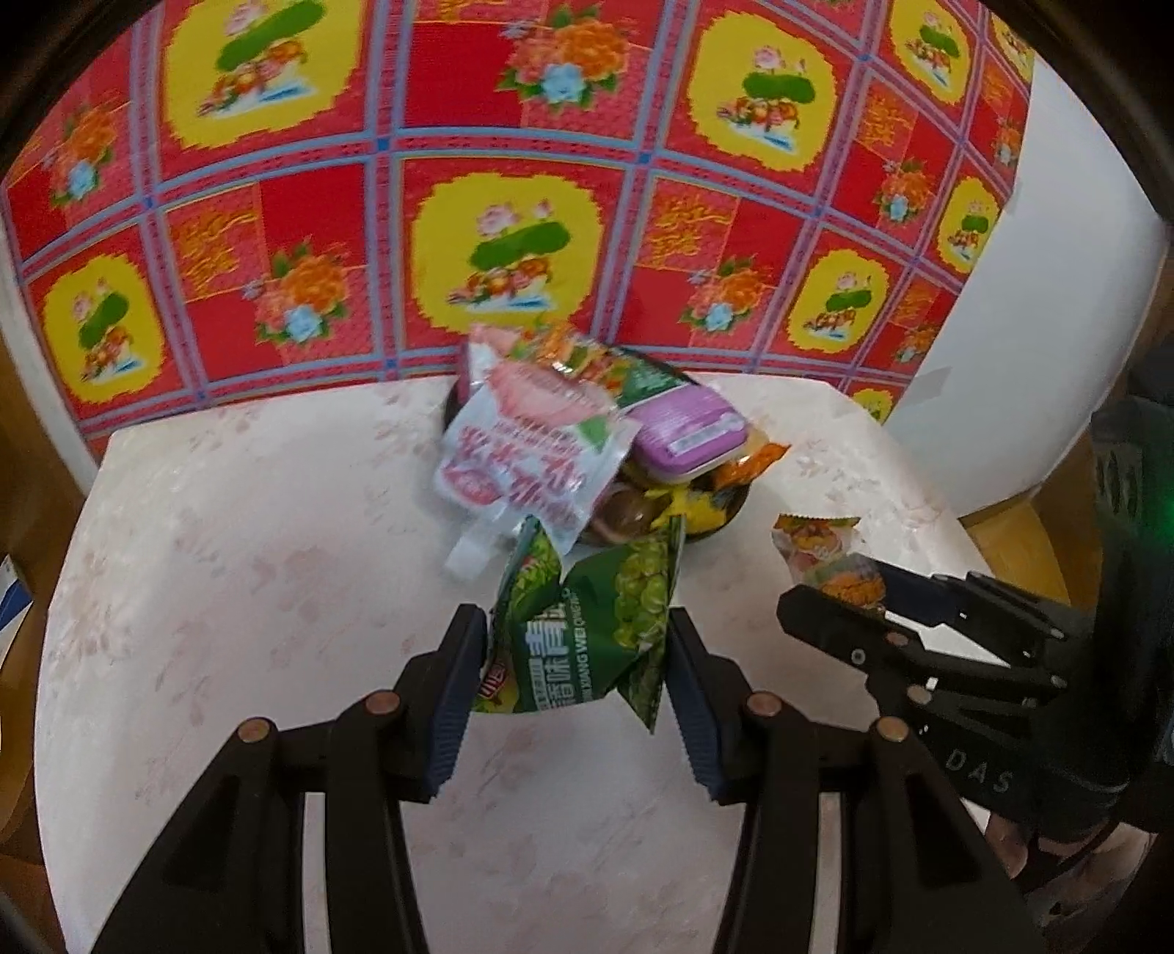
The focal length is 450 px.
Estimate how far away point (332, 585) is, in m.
0.176
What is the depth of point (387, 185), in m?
0.184
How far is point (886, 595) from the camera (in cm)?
14.9
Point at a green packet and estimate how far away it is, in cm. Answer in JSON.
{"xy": [580, 637], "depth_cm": 10.2}
